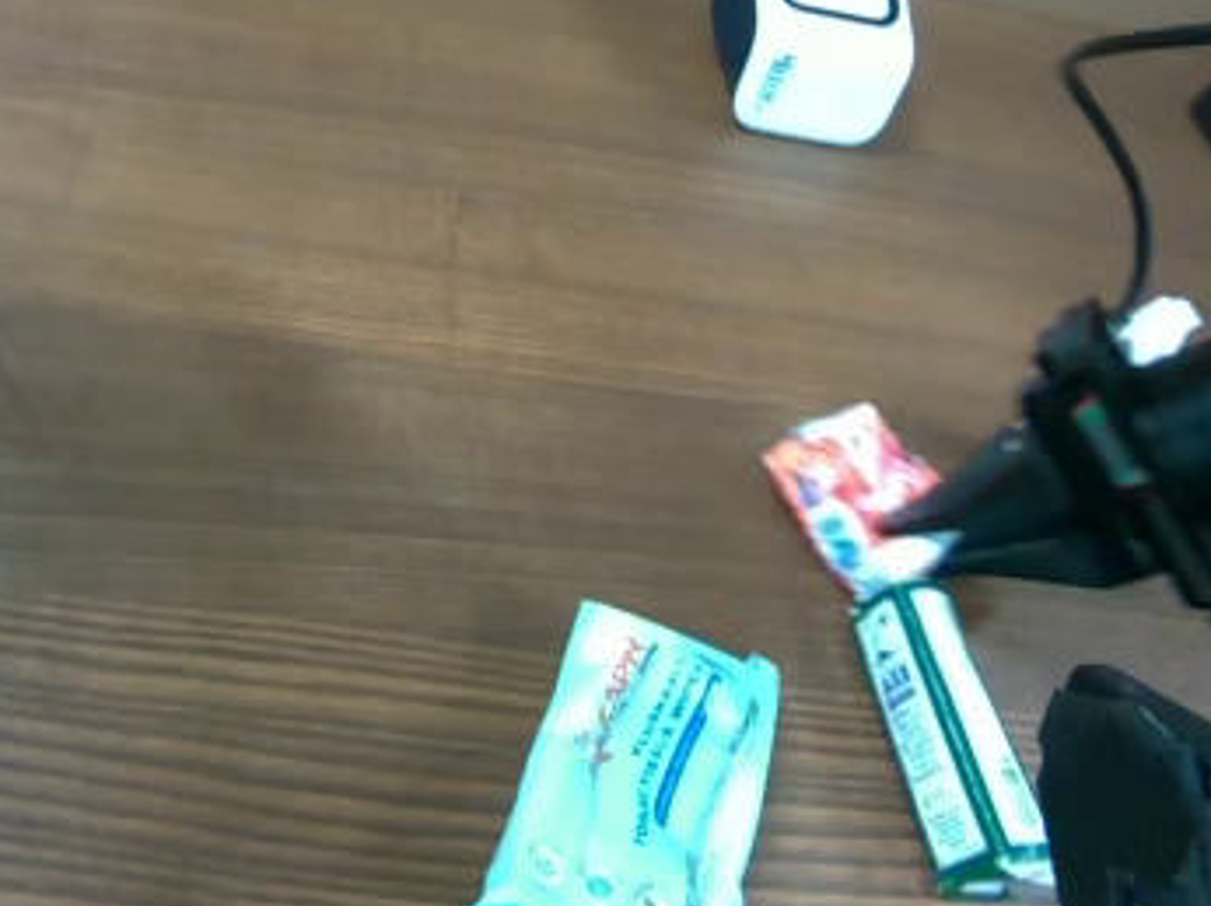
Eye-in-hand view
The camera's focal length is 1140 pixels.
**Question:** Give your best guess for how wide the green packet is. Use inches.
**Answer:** 1.3

